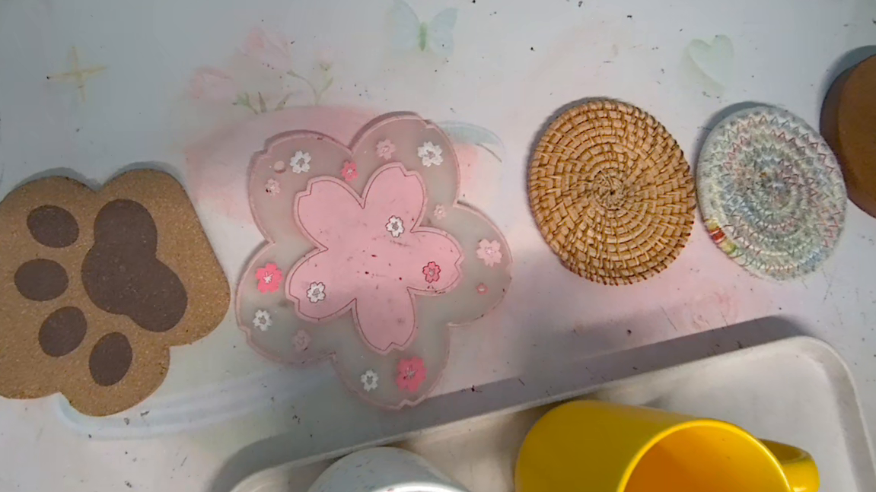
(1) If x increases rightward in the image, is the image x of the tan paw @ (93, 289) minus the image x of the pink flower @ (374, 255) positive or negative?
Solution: Negative.
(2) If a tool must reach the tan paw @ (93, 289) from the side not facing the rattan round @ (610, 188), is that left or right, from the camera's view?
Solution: Left.
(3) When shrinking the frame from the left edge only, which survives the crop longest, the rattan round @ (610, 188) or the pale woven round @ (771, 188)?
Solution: The pale woven round.
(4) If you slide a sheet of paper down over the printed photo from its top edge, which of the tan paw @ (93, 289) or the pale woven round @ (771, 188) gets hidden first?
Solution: The pale woven round.
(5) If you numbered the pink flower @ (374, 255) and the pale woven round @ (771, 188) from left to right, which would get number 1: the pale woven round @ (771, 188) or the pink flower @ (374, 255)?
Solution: The pink flower.
